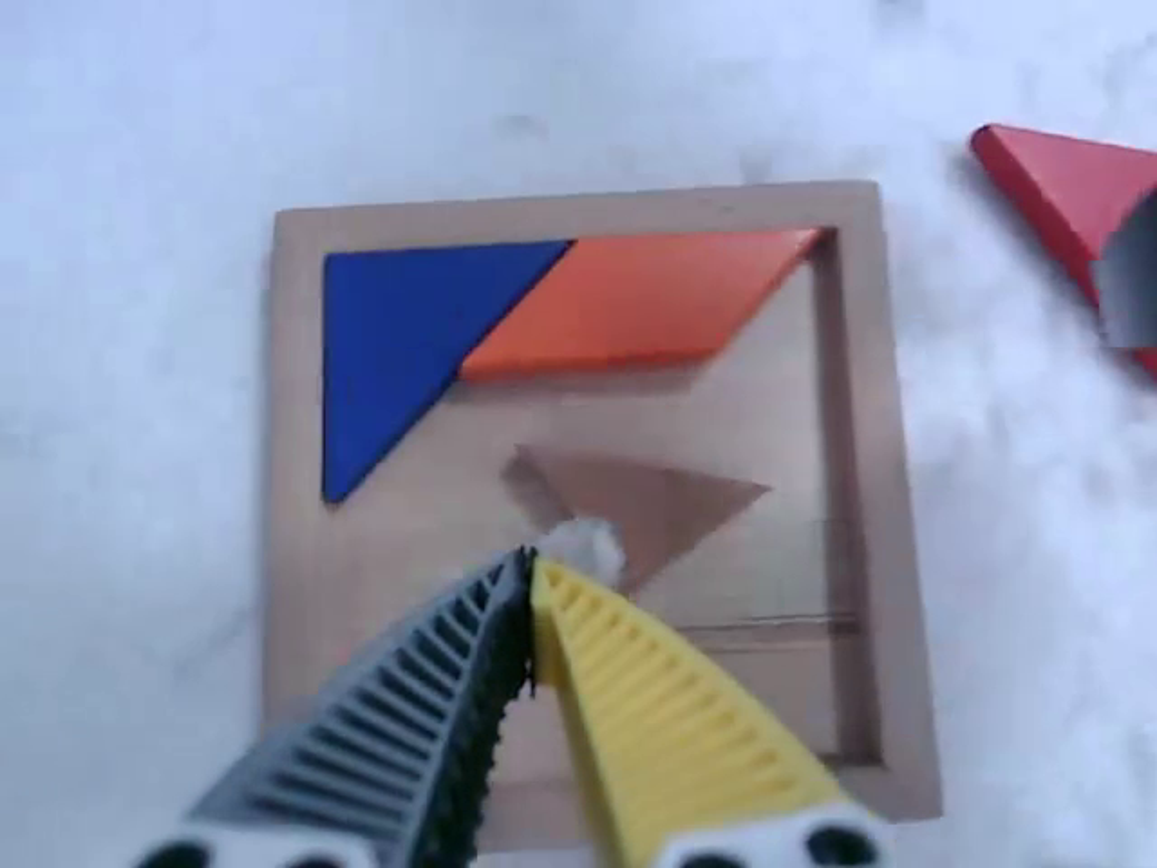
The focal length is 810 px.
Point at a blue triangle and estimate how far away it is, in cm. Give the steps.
Pixel: (407, 315)
Opposite edges: (324, 266), (453, 377)
Span in the image = √((453 − 324)² + (377 − 266)²) = 170 px
Actual span ≈ 3.3 cm
Distance from the camera = focal length × actual span / span in the image = 810 × 3.3 / 170 = 15.7 cm
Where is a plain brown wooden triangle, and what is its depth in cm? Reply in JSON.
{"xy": [660, 510], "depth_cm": 15.9}
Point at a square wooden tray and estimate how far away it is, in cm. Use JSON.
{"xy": [798, 595], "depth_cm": 15.6}
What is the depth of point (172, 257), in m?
0.17
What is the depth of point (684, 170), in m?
0.17
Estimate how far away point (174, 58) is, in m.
0.17
